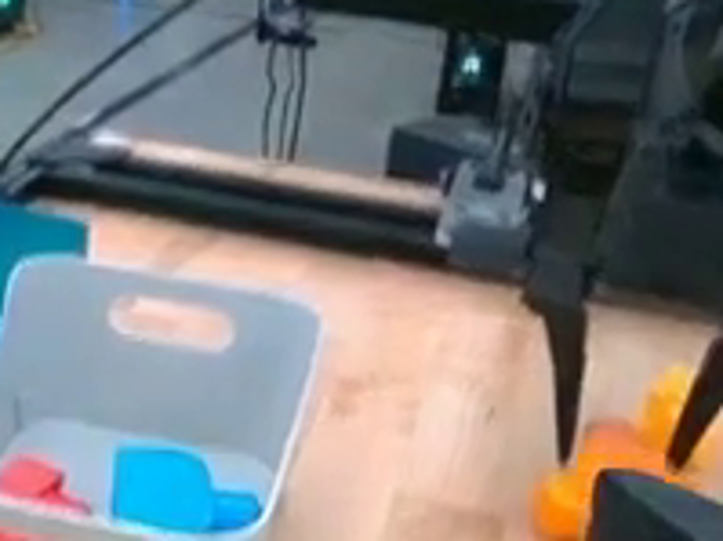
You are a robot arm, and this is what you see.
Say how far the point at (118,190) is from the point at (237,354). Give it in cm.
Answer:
The distance is about 34.9 cm.
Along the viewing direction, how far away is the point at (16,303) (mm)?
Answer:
Around 496 mm.
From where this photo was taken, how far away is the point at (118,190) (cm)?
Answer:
About 82.5 cm from the camera.
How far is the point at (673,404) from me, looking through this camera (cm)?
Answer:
It's about 60.3 cm away.
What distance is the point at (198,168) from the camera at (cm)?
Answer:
Roughly 88.3 cm.
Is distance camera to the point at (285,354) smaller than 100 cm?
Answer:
yep
